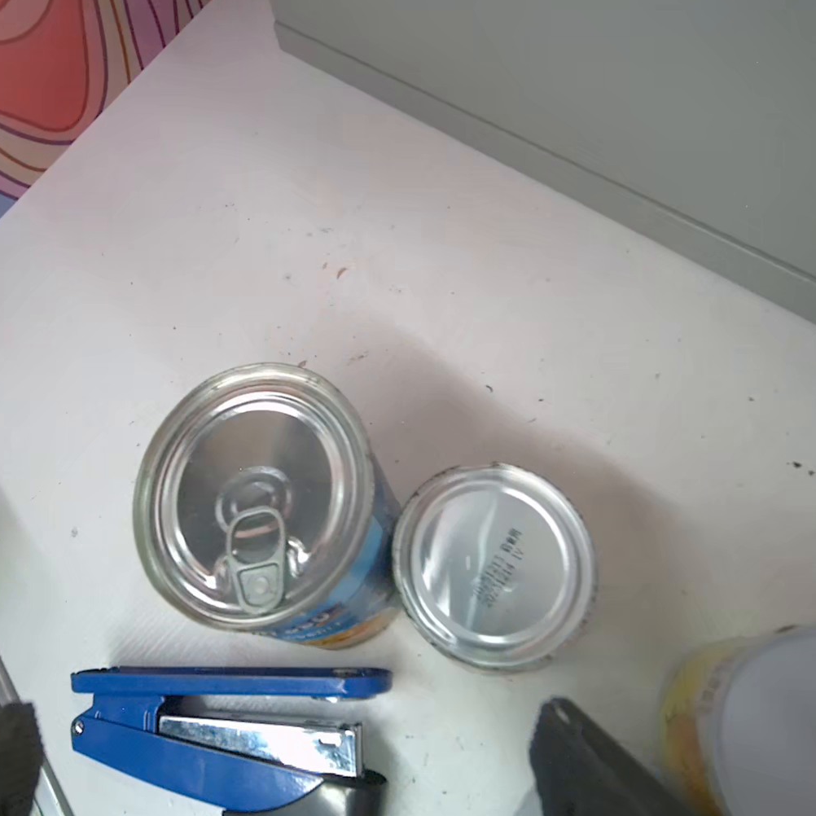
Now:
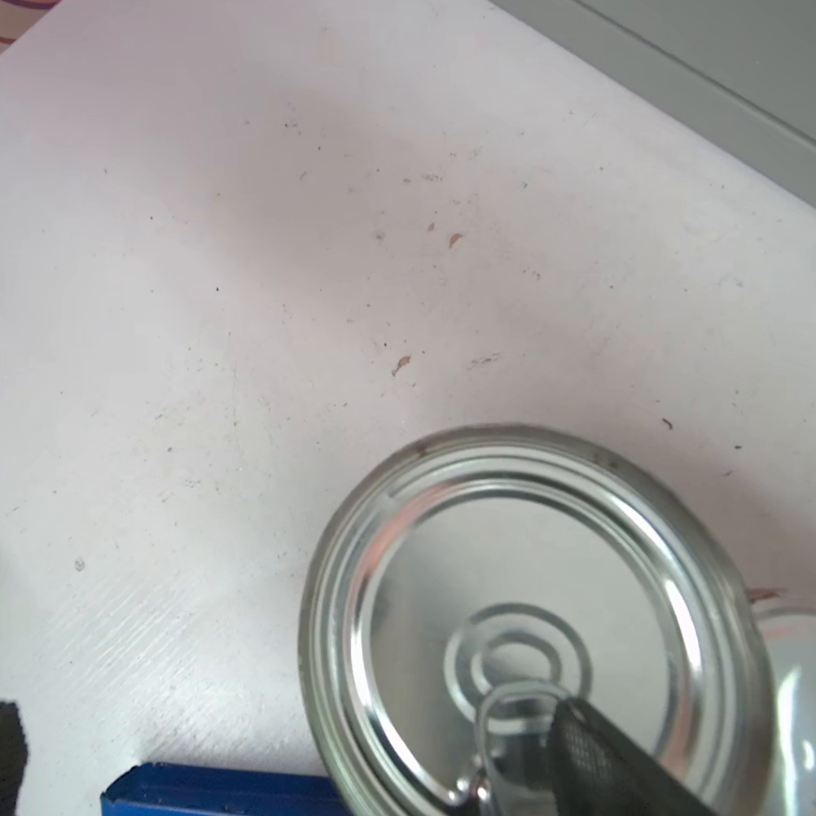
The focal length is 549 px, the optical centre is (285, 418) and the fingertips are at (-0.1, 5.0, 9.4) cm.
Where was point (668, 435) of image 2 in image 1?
[489, 396]
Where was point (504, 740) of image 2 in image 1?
[241, 541]
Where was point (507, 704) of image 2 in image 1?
[246, 521]
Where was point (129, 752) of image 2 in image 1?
[103, 660]
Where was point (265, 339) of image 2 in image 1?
[206, 360]
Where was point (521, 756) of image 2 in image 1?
[249, 548]
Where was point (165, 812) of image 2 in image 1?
[113, 678]
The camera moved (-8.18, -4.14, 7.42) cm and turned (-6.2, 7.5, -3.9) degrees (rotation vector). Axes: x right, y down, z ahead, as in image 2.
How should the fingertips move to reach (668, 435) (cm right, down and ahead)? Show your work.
Same point in image 1: (489, 396)
Lens distortion: small
Without the rotation = (489, 396) rotated by (6.2, -7.5, 3.9) degrees = (415, 349)
Parallax in x = 415 − 668 = -253 px
Pixels from centre = 415 − 285 = 130 px
Depth = (focal length × move right − pixels from centre × move ahead) ÷ parallax = (549 × (-8.18) − 130 × 7.42) ÷ (-253) = (-4490.82 − 964.6) ÷ (-253) = -5455.42 ÷ (-253) = 21.6 cm
Right of the camera = (x − centre x) × depth ÷ focal length = (668 − 285) × 21.6 ÷ 549 = 15.1 cm
Down from the camera = (y − centre y) × depth ÷ focal length = (435 − 418) × 21.6 ÷ 549 = 0.7 cm
From the fingertips = (right, down, depth) − fingertips = (15.1, 0.7, 21.6) − (-0.1, 5.0, 9.4) = (15.2, -4.3, 12.2) cm
Would the fingertips close on that exact spot? no
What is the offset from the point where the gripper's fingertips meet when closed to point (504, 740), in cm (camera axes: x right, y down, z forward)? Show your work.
Same point in image 1: (241, 541)
Lens distortion: small
Without the rotation = (241, 541) rotated by (6.2, -7.5, 3.9) degrees = (163, 476)
Parallax in x = 163 − 504 = -341 px
Pixels from centre = 163 − 285 = -122 px
Depth = (focal length × move right − pixels from centre × move ahead) ÷ parallax = (549 × (-8.18) − (-122) × 7.42) ÷ (-341) = (-4490.82 − (-905.24)) ÷ (-341) = -3585.58 ÷ (-341) = 10.5 cm
Right of the camera ≈ 4.2 cm
Down from the camera ≈ 5.8 cm
From the fingertips = (right, down, depth) − fingertips = (4.2, 5.8, 10.5) − (-0.1, 5.0, 9.4) = (4.3, 0.8, 1.1) cm
Would the fingertips close on that exact spot? maybe
